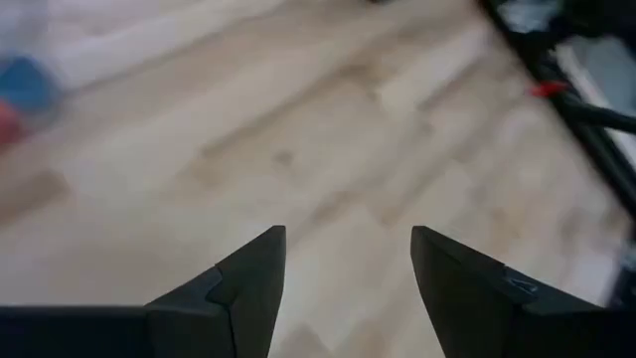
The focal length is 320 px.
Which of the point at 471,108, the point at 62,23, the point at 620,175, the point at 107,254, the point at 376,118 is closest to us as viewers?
the point at 107,254

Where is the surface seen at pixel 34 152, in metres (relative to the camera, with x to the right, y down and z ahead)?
(-0.218, -0.022, 0.242)

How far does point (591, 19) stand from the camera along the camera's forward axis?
1.530ft

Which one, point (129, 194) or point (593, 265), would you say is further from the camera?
point (593, 265)

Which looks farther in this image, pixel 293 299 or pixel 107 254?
pixel 293 299

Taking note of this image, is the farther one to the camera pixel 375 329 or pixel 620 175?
pixel 620 175

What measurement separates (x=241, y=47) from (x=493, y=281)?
0.341m

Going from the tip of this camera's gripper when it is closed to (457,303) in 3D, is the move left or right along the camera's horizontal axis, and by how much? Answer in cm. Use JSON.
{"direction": "right", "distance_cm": 2.3}

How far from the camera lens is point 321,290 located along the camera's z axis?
30.6cm

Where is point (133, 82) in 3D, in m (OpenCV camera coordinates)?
(-0.168, -0.090, 0.286)

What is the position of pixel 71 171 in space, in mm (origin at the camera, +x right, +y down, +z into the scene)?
(-195, -8, 249)

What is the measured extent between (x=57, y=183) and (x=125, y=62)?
0.395 ft

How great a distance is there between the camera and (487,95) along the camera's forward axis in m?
0.498

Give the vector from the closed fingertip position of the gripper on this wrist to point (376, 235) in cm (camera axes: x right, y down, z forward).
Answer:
(4.9, 3.8, 23.8)

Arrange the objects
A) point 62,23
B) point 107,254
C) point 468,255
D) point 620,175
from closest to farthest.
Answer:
1. point 468,255
2. point 107,254
3. point 62,23
4. point 620,175

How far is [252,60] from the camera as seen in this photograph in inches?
13.44

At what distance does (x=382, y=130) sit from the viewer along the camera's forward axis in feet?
1.278

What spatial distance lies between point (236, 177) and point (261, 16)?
19.3 cm

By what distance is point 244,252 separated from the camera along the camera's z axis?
84mm

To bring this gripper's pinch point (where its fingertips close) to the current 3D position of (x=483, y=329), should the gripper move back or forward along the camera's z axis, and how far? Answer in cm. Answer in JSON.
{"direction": "back", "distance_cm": 4.3}

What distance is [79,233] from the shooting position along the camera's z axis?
24.1 cm

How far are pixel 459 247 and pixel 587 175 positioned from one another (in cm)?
63.9

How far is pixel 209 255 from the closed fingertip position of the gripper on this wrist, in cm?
20.0

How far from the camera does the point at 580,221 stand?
0.514m

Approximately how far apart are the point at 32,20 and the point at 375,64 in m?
0.345

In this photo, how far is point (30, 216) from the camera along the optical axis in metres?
0.231

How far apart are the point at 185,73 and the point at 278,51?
4.17 inches
